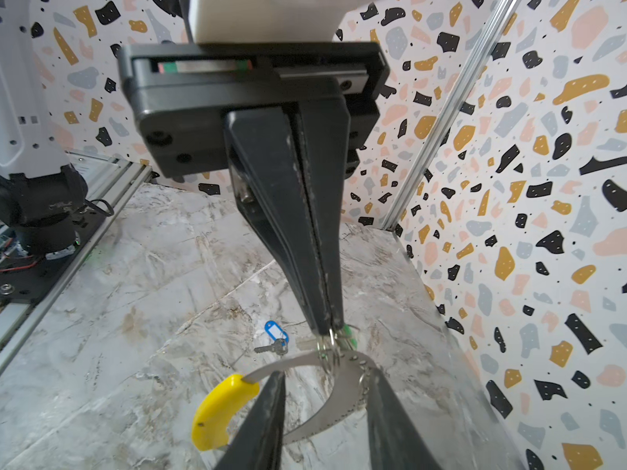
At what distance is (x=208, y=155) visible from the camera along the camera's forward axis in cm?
11.0

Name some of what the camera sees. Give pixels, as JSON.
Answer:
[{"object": "ring", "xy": [334, 362]}]

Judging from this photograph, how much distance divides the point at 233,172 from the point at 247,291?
42.1cm

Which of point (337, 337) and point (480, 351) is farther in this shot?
point (480, 351)

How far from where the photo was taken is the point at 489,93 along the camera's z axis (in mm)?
609

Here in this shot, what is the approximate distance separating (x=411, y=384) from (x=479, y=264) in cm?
29.4

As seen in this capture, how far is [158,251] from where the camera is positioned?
1.702 ft

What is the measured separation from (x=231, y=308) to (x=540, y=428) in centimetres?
55.7

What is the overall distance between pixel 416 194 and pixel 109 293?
77.6 centimetres

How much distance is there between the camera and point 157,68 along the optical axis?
0.090 metres

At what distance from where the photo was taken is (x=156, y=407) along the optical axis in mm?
338

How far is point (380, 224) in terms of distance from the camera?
91.0cm

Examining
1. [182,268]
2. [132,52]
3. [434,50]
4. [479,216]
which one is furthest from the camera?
[434,50]

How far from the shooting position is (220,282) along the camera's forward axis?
507 mm

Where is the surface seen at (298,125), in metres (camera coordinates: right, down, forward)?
(-0.005, -0.038, 0.097)

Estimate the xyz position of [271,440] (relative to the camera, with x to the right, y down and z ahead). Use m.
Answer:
(-0.011, 0.051, 0.071)

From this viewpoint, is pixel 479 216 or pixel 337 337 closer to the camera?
pixel 337 337

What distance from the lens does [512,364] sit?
0.482m
